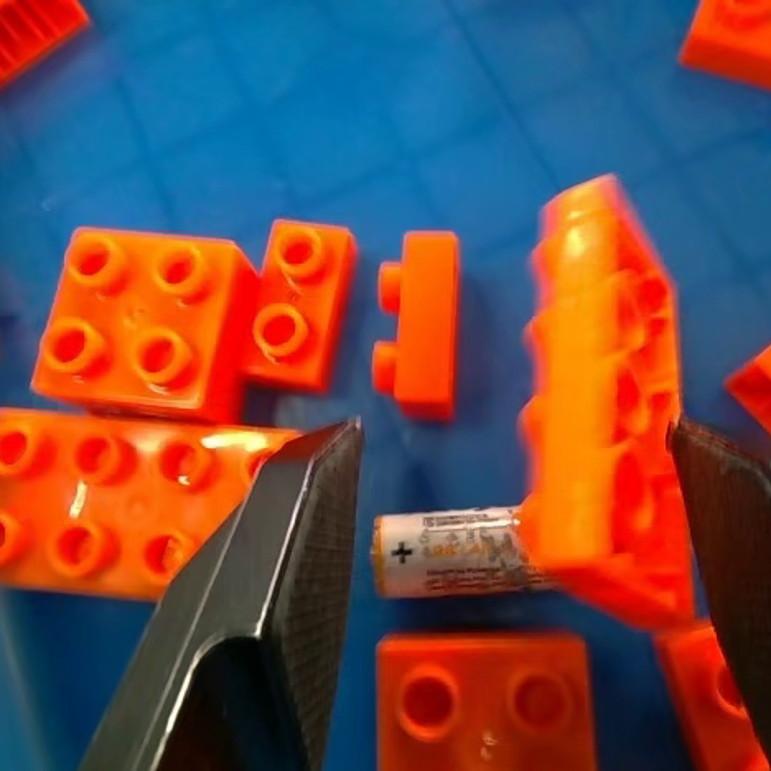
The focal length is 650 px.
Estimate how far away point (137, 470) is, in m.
0.111
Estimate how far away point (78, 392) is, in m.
0.110
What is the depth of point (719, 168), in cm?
14.1
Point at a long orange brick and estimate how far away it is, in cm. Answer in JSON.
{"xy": [607, 404], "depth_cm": 8.7}
